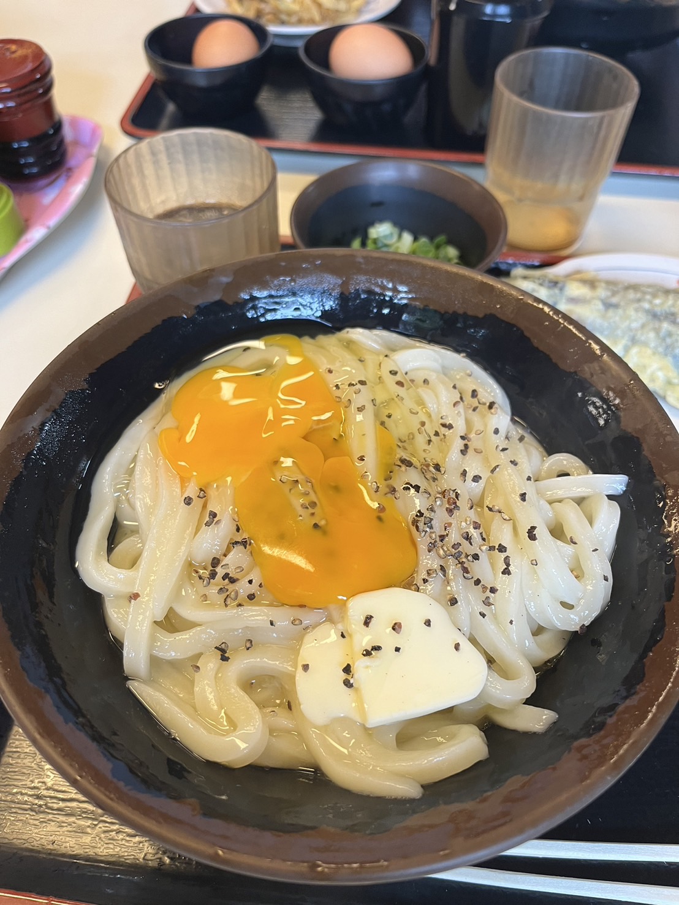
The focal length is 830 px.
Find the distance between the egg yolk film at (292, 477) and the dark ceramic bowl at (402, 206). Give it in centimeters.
I get 16.9 centimetres.

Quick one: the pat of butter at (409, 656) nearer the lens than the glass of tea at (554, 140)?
yes

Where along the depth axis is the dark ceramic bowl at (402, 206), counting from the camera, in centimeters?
Somewhere near 36.9 centimetres.

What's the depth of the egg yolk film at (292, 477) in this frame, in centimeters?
I'd estimate 25.6 centimetres.

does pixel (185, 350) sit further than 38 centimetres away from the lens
no

